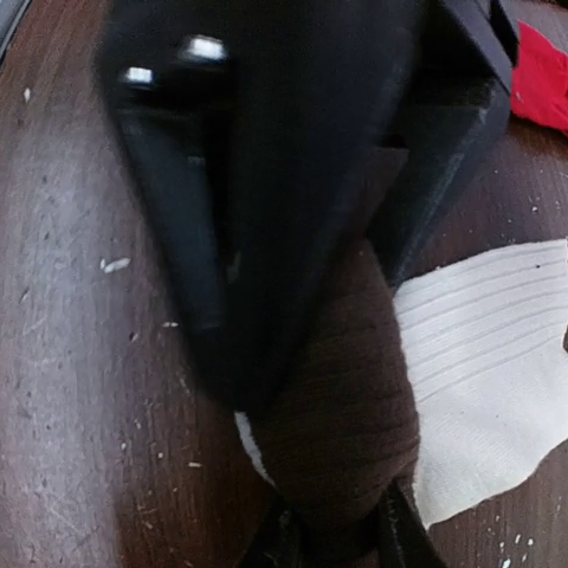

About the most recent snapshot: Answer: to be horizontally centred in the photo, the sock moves left.
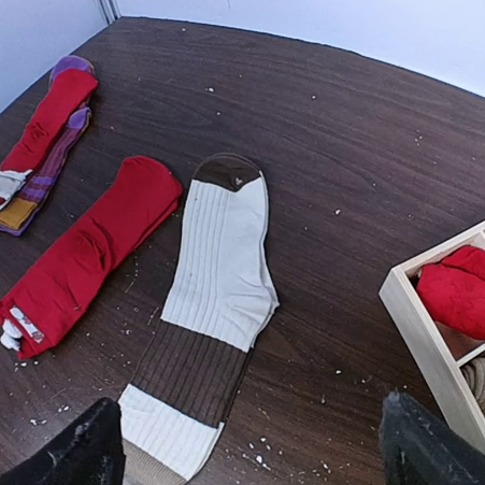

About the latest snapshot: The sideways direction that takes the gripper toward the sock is left.
